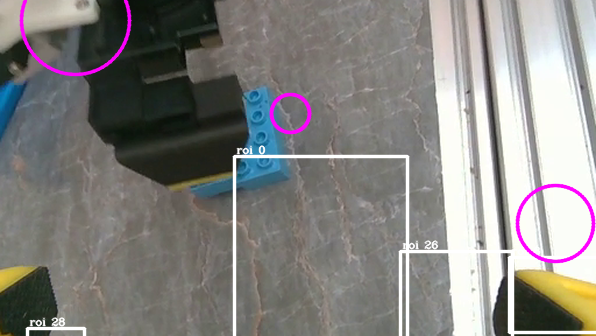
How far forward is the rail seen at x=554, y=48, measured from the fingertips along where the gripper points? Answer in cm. 19.8
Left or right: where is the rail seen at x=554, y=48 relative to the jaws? right
